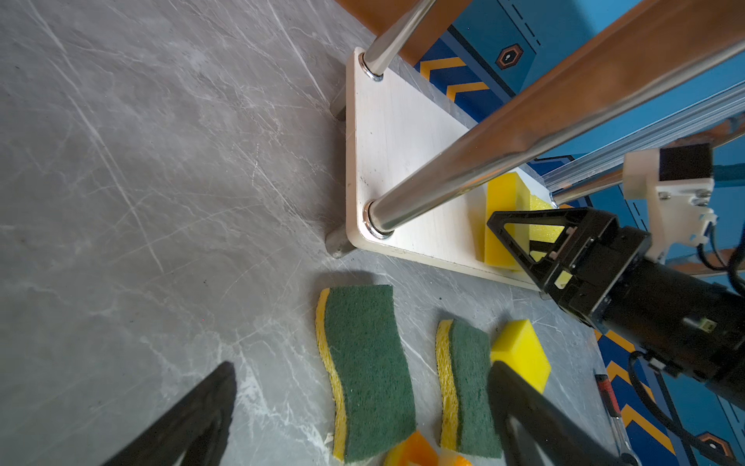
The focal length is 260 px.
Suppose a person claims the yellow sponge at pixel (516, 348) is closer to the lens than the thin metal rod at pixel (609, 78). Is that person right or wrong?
wrong
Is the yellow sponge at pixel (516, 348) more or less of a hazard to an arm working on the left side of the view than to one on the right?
less
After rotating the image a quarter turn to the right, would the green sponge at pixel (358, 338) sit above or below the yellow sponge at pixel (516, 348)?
above
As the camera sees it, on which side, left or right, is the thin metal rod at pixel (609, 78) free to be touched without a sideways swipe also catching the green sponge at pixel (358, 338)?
right
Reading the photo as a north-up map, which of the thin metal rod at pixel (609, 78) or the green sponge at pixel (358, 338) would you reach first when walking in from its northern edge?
the thin metal rod
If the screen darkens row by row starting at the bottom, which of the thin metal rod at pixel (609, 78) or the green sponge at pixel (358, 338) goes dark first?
the green sponge
